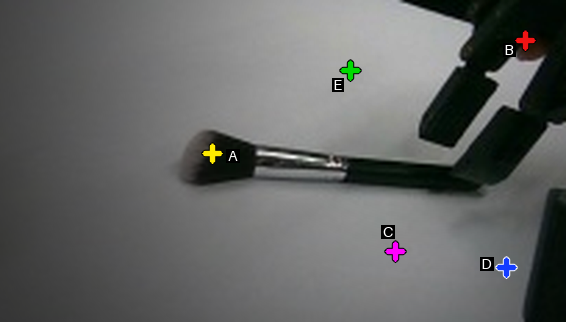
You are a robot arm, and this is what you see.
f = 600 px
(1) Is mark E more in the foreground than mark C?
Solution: No.
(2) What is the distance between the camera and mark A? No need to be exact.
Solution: Mark A appears at a camera distance of 28 cm.
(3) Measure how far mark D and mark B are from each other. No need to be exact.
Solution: A straight line from mark D to mark B would be 10 cm long.
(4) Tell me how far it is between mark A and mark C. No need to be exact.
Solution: The estimated distance from mark C to mark A is 9 cm.
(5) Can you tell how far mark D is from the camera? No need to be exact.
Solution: The distance from the camera to mark D comes out to 28 cm.
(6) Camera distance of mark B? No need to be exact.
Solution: The depth of mark B is 30 cm.
